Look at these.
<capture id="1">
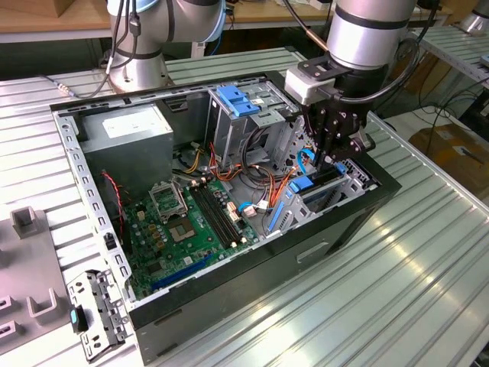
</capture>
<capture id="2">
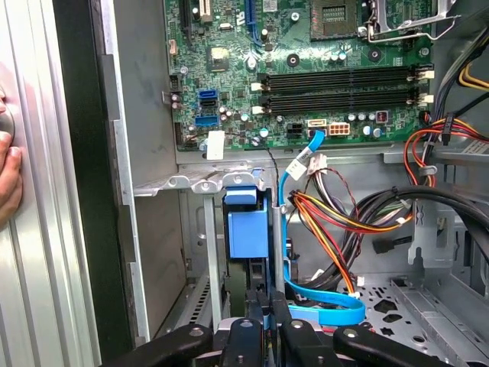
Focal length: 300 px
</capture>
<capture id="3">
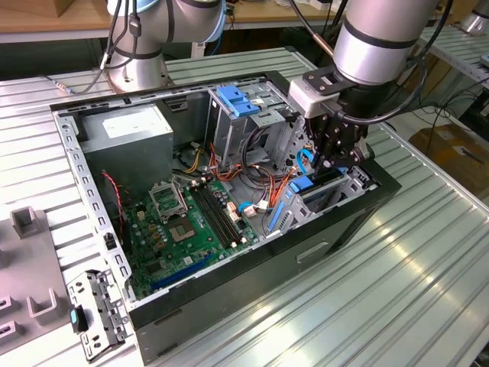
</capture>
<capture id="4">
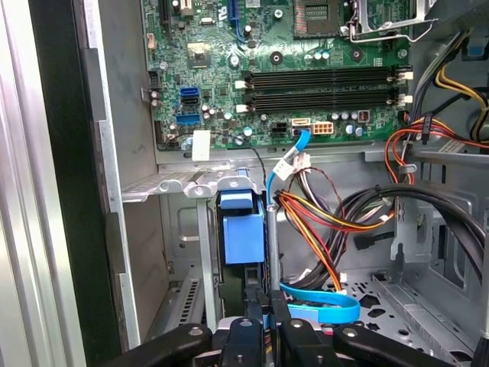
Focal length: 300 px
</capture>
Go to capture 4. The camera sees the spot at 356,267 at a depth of 33.4 cm.
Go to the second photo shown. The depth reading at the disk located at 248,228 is 16.8 cm.
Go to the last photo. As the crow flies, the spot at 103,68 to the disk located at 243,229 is 10.4 cm.
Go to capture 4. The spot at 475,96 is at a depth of 24.3 cm.
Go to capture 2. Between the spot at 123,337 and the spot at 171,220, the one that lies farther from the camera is the spot at 171,220.
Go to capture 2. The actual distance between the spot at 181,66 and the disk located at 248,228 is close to 20.0 cm.
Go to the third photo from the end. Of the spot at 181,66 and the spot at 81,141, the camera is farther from the spot at 181,66.
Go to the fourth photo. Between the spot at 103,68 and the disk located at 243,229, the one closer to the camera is the spot at 103,68.
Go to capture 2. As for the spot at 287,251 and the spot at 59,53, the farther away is the spot at 287,251.
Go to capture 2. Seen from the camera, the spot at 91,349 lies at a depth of 37.3 cm.
